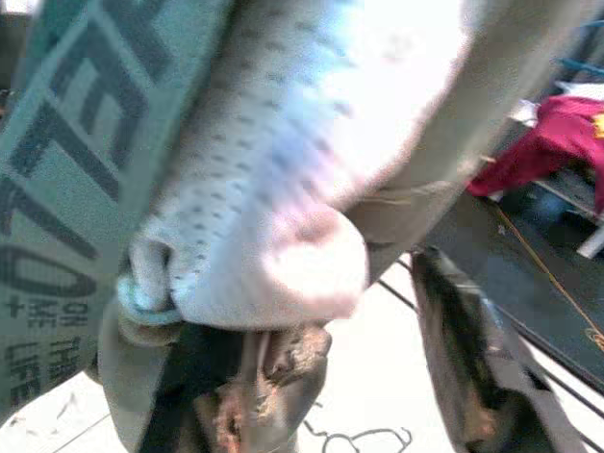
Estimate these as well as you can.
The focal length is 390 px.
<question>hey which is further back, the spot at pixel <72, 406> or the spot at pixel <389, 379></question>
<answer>the spot at pixel <389, 379></answer>
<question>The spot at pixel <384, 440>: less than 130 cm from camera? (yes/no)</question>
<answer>yes</answer>
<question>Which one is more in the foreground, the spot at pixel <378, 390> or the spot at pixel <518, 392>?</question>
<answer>The spot at pixel <518, 392>, I think.</answer>
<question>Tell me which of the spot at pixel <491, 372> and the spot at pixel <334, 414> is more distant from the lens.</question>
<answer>I think the spot at pixel <334, 414>.</answer>
